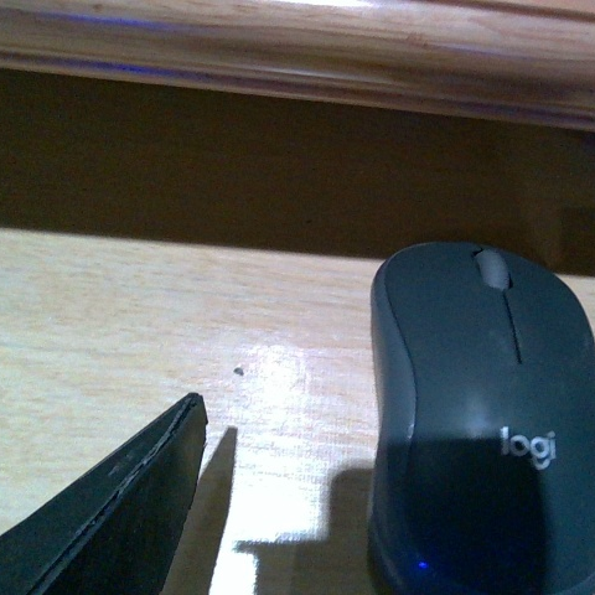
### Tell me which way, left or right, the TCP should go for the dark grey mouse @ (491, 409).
right

